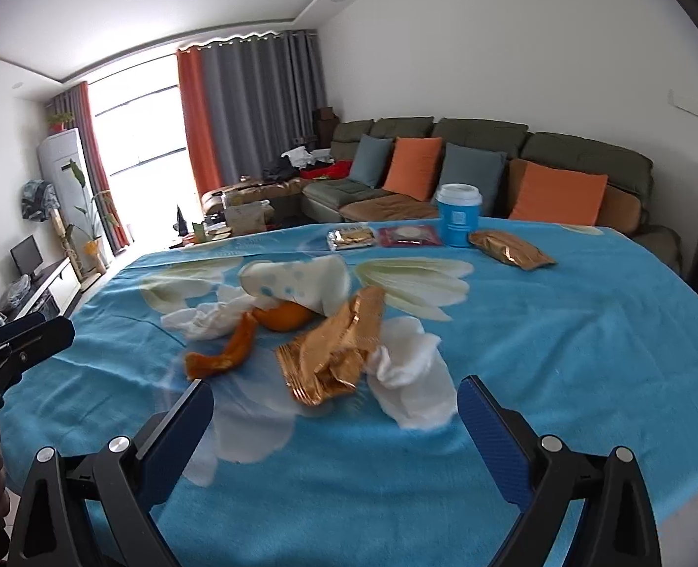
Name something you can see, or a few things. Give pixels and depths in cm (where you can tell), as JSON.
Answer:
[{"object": "flat gold packet", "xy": [508, 248], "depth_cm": 32.6}, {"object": "spotted white wrapper", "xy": [297, 282], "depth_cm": 24.0}, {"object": "crumpled gold wrapper", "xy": [332, 351]}, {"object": "white tissue", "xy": [410, 371], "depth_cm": 17.4}, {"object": "blue cup", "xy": [459, 214], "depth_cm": 35.5}, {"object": "worktop", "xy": [553, 361], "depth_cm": 18.7}]

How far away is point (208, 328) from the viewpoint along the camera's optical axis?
0.241 metres

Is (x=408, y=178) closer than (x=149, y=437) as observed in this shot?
No

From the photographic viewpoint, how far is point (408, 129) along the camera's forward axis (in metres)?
1.982

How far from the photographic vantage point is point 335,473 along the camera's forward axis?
141 mm

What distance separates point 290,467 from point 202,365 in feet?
0.357

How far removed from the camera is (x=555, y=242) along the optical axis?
367 millimetres

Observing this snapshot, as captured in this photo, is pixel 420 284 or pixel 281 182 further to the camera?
pixel 281 182

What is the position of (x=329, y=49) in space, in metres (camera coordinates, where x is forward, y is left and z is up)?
(2.875, 0.195, 2.869)

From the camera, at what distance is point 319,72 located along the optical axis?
3202 mm

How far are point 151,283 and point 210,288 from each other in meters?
0.118

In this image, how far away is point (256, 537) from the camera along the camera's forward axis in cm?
10.5

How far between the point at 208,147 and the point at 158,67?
4.509 ft

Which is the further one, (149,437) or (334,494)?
(334,494)

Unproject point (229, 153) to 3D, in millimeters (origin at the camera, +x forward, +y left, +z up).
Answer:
(3194, 1414, 1588)

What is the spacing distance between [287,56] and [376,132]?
6.490ft

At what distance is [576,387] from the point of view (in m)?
0.162

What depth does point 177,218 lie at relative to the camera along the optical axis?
152.1 centimetres
